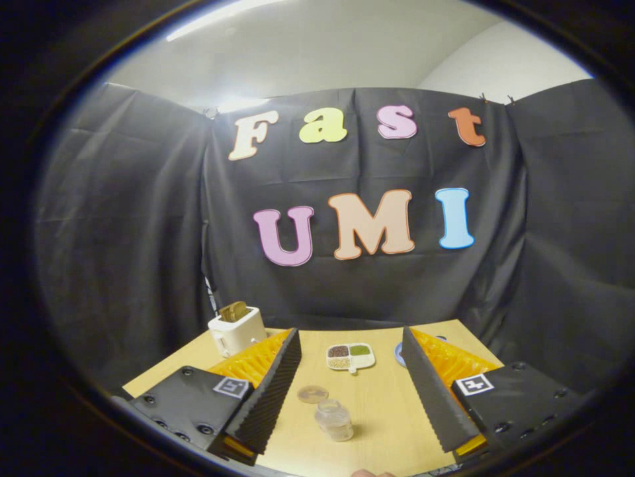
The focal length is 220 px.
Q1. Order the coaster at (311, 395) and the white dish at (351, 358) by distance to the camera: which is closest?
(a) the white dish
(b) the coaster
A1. b

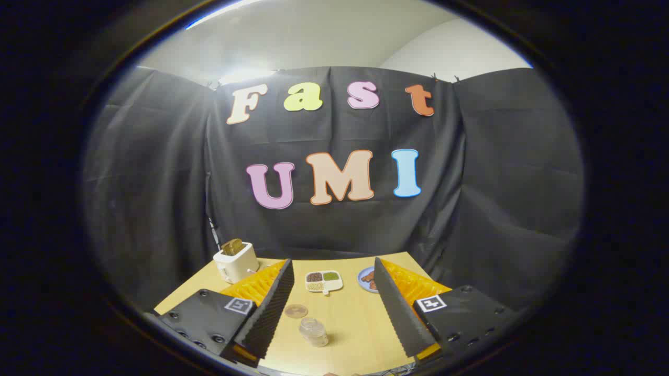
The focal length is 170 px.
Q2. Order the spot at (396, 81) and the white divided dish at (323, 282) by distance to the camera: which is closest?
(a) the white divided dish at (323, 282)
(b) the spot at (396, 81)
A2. a

